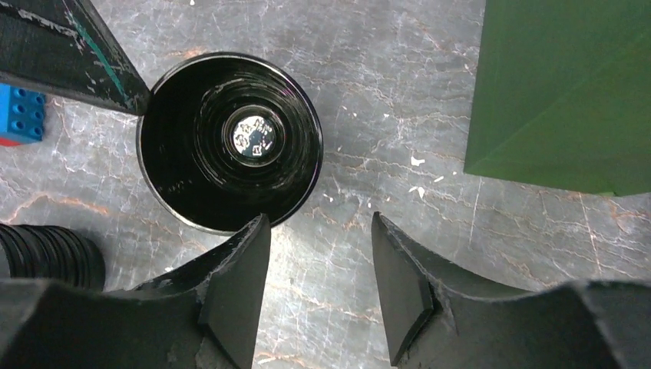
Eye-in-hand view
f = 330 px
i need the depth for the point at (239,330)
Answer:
about 0.093m
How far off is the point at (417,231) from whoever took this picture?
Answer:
about 0.260m
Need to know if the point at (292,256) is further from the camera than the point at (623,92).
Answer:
yes
